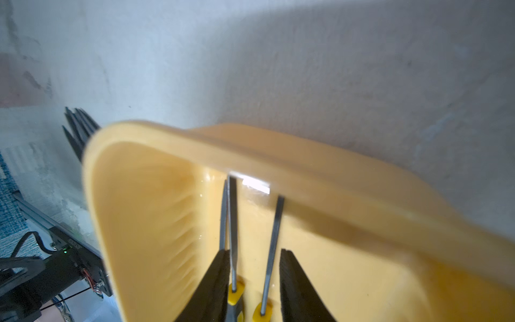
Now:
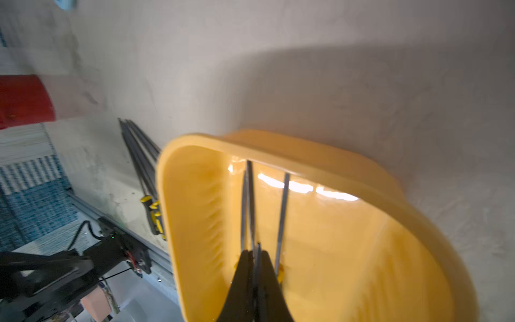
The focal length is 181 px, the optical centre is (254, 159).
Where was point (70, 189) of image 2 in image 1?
[18, 192]
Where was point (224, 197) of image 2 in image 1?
[199, 212]
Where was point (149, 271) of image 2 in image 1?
[110, 293]
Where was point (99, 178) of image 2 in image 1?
[49, 181]
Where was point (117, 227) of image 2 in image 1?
[72, 239]
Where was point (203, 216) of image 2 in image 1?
[168, 239]
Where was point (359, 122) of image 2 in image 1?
[392, 118]
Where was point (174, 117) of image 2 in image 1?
[135, 106]
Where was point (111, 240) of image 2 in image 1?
[64, 255]
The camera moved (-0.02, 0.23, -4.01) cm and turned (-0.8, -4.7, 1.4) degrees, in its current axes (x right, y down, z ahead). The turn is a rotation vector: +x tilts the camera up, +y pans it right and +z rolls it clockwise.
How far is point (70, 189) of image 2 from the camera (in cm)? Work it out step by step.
Match in image 1: (18, 192)
Lens distortion: small
With the camera's turn undone = (18, 192) rotated by (0.8, 4.7, -1.4) degrees = (56, 191)
Parallax in x = 56 - 70 = -14 px
Pixels from centre = 56 - 254 = -198 px
Depth = (focal length * move right - pixels from centre * move ahead) / parallax = (181 * (-0.02) - (-198) * (-4.01)) / (-14) = (-3.62 - 793.98) / (-14) = -797.6 / (-14) = 57.0 cm
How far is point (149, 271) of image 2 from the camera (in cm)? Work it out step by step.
Match in image 1: (110, 293)
Lens distortion: small, but non-square pixels can throw off triangulation
Depth by eye ≈ 38.6 cm
